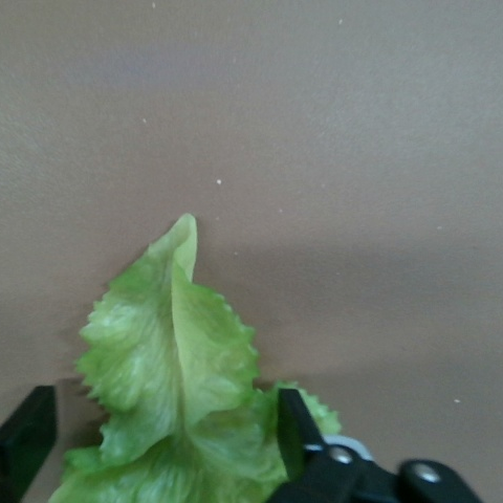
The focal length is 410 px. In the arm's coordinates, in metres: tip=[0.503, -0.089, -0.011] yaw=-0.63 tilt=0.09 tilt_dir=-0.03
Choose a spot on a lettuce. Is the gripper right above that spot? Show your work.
Lettuce: pixel (169, 362)
Where the gripper would land: (169, 400)
Gap right in the picture ≈ 0.000 m
Gap up in the picture ≈ 0.024 m
Picture right, in the arm's axes = (cos(yaw), sin(yaw)) = (cos(-0.63), sin(-0.63)) = (0.808, -0.589)
Picture up, in the arm's axes = (-sin(yaw), cos(yaw)) = (0.589, 0.808)
Move = gap right × picture right + gap up × picture up = 0.000 × (0.808, -0.589) + 0.024 × (0.589, 0.808) = (0.014, 0.019) m
New position = tip + move = (0.503, -0.089) + (0.014, 0.019) = (0.517, -0.070) m
Distance to move = √(0.014² + 0.019²) = 0.024 m
Lined up (within 0.02 m)? 0.024 ≥ 0.02, so no
